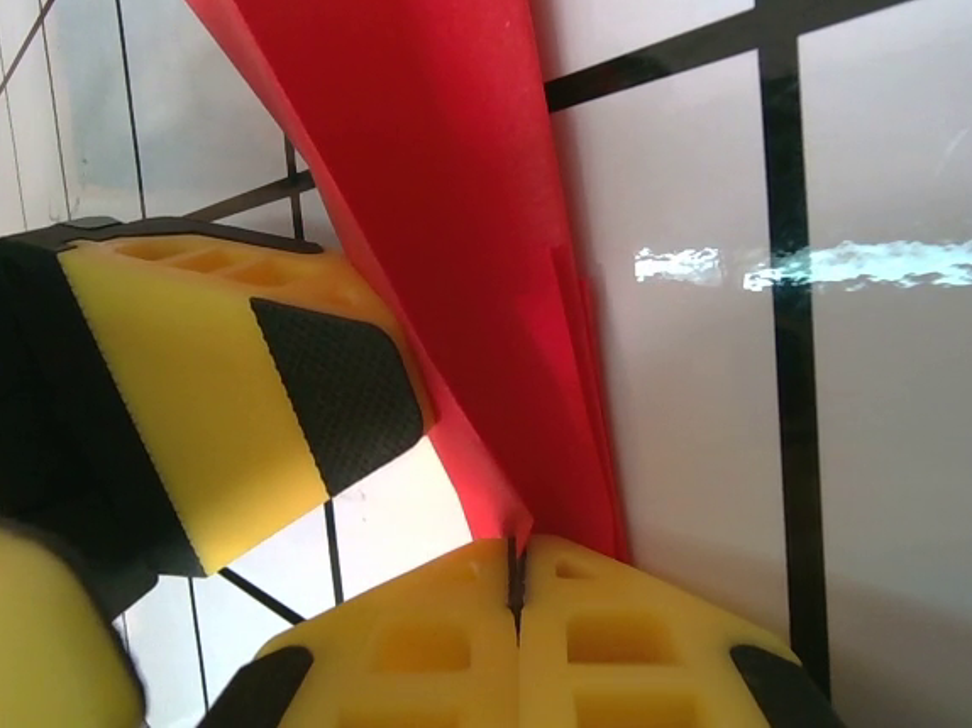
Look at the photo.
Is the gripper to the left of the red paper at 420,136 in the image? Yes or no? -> No.
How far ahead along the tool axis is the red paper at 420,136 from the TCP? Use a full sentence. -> Ignoring sideways offset, the red paper at 420,136 is ahead of the fingertips along the tool axis by 0.024 m.
